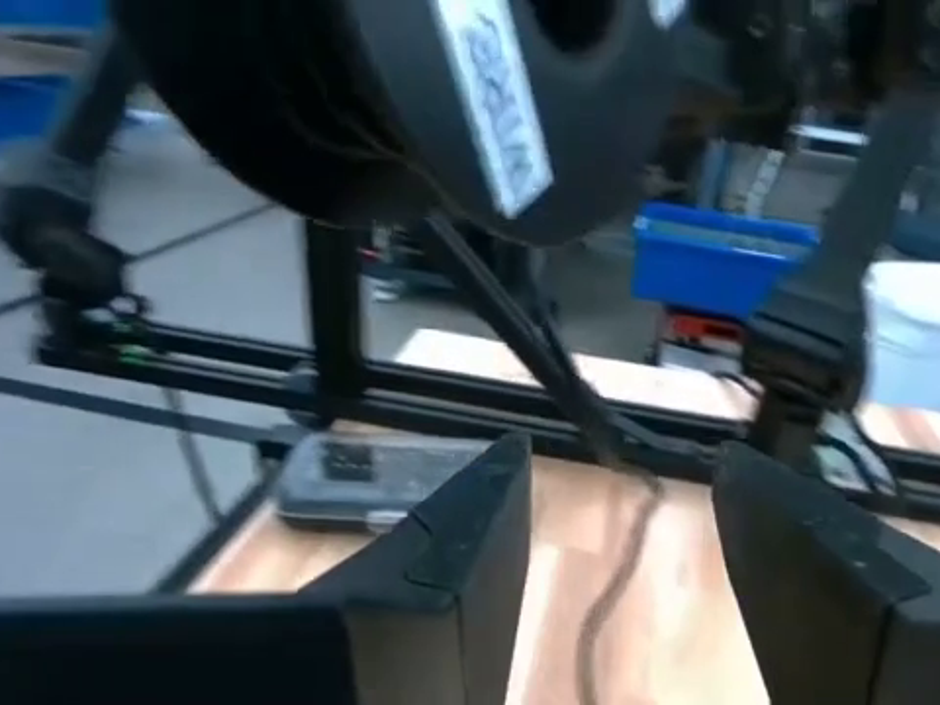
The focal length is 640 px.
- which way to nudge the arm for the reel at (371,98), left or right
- left
